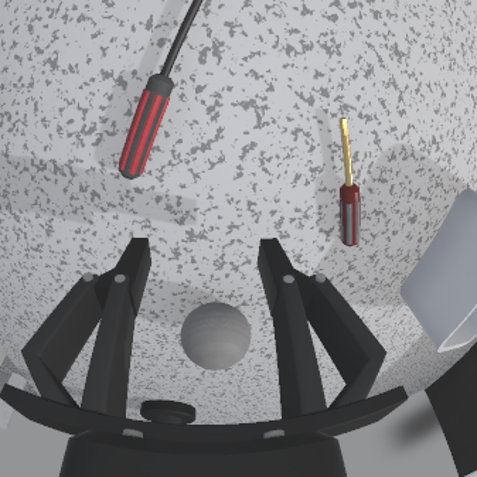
How much higher or lower than the tool line is the screwdriver near 156,99, as seen by the wrist camera?
Answer:
Up by 3.1 in.
How much higher or lower than the tool line is the bin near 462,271, as seen by the wrist camera?
Answer:
Down by 0.9 in.
How much higher or lower than the tool line is the ball, as seen by the wrist camera?
Answer:
Down by 2.4 in.
How much higher or lower than the tool line is the spot at pixel 371,41, as seen by the wrist camera?
Answer:
Up by 4.9 in.
